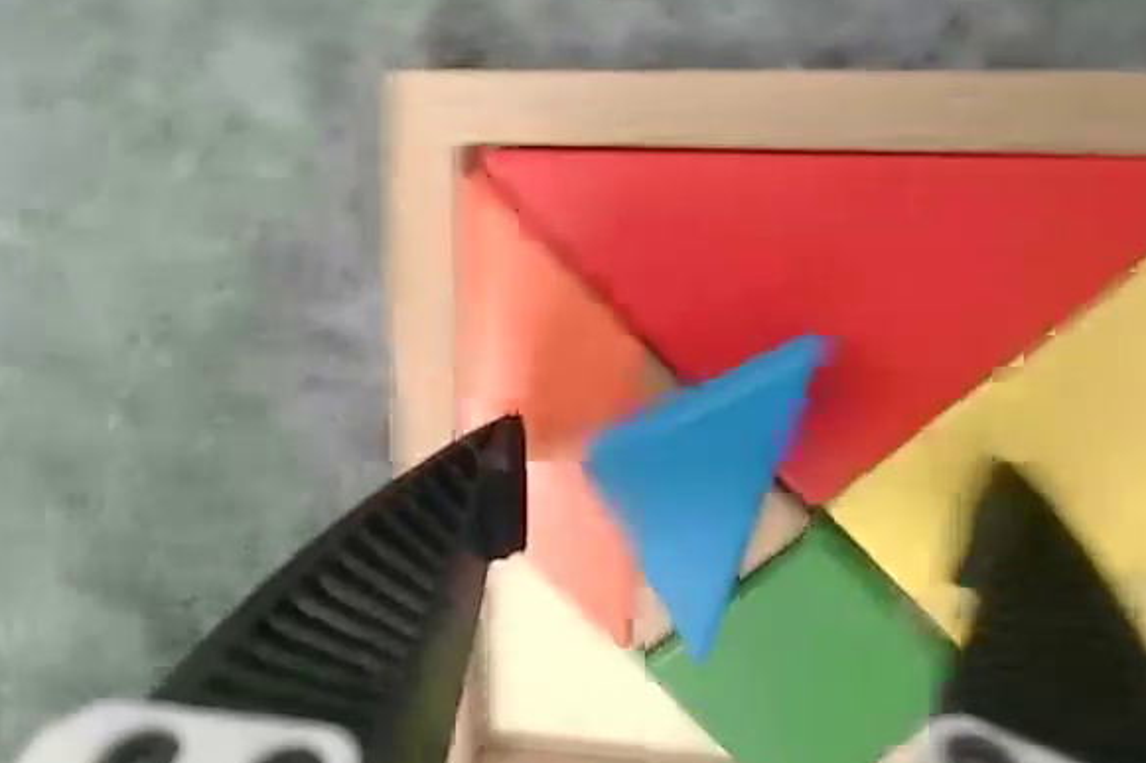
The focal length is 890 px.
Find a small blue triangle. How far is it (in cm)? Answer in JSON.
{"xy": [685, 470], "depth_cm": 12.2}
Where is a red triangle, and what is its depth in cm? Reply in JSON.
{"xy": [939, 265], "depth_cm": 11.4}
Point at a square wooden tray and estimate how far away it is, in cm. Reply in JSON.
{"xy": [444, 115], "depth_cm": 12.3}
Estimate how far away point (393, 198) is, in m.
0.137
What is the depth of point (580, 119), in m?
0.119
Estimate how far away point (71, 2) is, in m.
0.140
